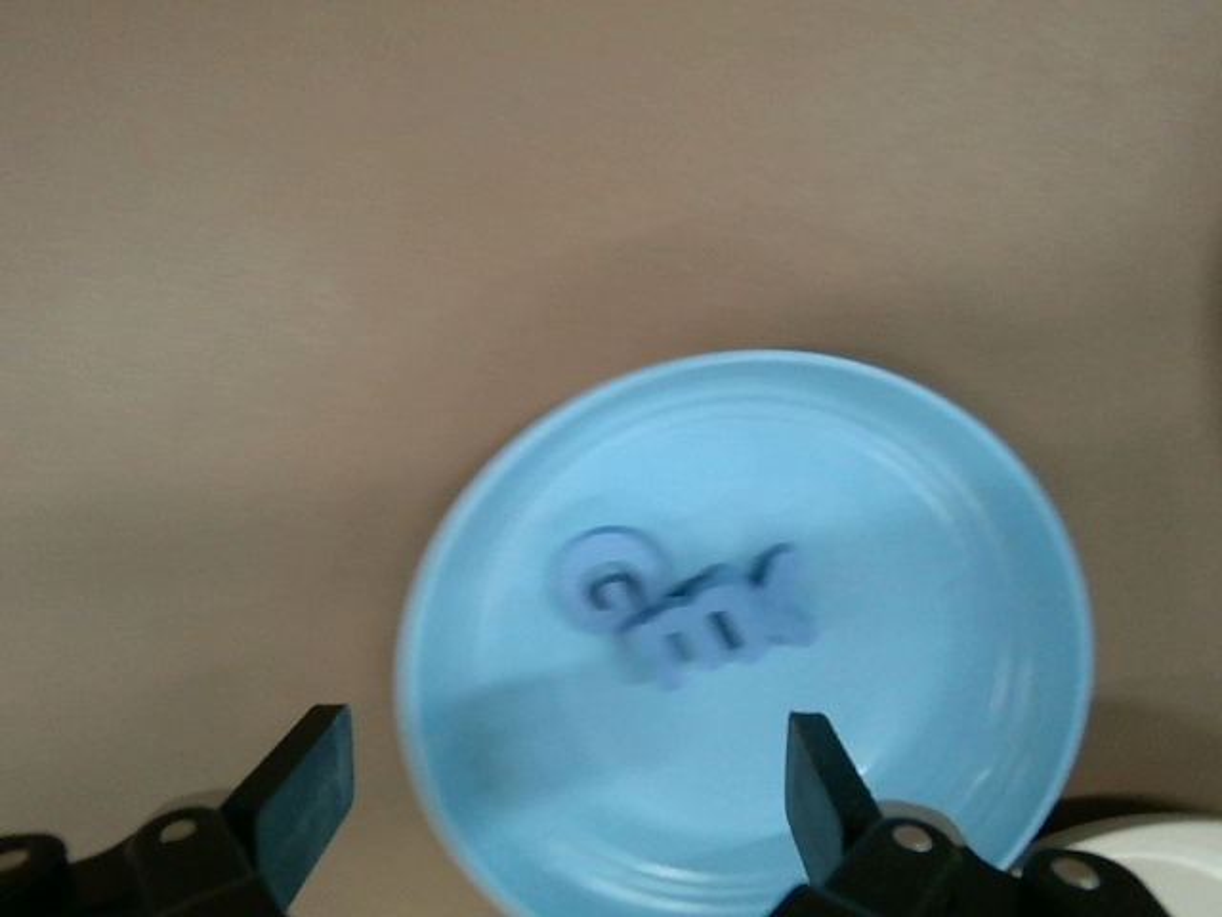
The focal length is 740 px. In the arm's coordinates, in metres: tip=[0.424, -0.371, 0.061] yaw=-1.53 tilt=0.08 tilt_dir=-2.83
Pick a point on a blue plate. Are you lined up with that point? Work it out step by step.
Blue plate: pixel (592, 791)
Going straight down, the gripper lands at: (579, 634)
Error right in the picture: about 0.003 m
Error up in the picture: about -0.055 m
Picture right, in the arm's axes = (cos(yaw), sin(yaw)) = (cos(-1.53), sin(-1.53)) = (0.041, -0.999)
Picture up, in the arm's axes = (-sin(yaw), cos(yaw)) = (0.999, 0.041)
Move = error right * picture right + error up * picture up = 0.003 * (0.041, -0.999) + (-0.055) * (0.999, 0.041) = (-0.055, -0.005) m
New position = tip + move = (0.424, -0.371) + (-0.055, -0.005) = (0.369, -0.376) m
Distance to move = sqrt((-0.055)^2 + (-0.005)^2) = 0.055 m
Lined up (within 0.02 m)? 0.055 >= 0.02, so no
